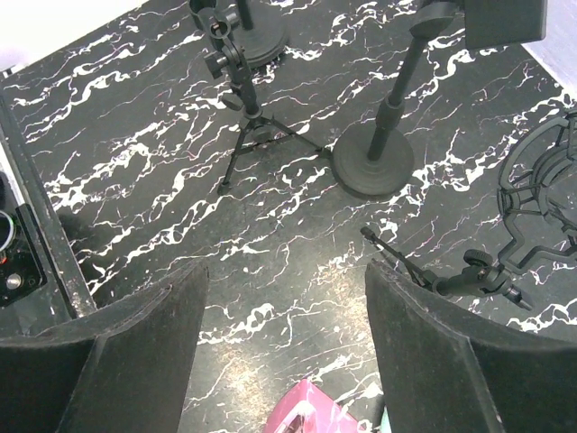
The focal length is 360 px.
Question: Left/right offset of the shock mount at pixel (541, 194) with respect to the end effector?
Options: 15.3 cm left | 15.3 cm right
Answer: 15.3 cm right

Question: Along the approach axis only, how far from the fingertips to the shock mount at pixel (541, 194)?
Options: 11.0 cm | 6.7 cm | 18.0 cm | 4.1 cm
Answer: 6.7 cm

